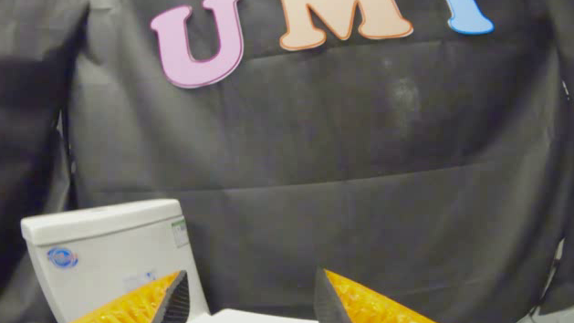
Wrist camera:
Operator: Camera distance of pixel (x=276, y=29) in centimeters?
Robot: approx. 70.4 cm
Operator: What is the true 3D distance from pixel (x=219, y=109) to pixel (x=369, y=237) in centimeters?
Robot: approx. 54.0 cm
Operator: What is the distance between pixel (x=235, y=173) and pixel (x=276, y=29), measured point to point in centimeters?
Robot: approx. 44.4 cm
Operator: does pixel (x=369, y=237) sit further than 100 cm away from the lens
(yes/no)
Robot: no
